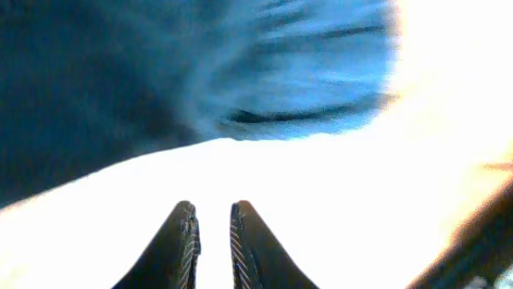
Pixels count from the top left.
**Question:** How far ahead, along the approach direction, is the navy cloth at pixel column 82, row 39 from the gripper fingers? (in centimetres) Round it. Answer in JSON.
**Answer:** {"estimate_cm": 4}

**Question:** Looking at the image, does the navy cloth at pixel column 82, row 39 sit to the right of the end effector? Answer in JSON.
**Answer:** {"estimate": false}

